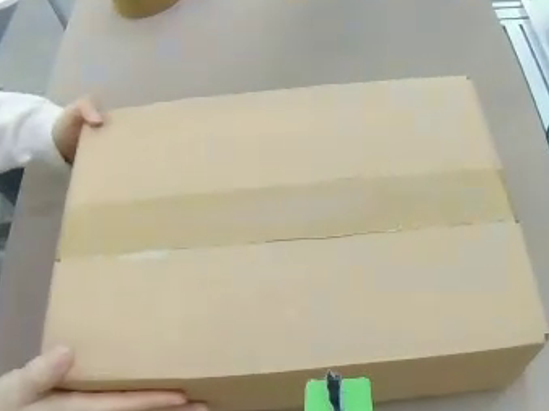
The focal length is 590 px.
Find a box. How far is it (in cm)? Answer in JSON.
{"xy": [258, 243], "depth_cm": 43.9}
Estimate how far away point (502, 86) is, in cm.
61.0
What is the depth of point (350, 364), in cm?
38.6
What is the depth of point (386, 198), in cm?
44.0
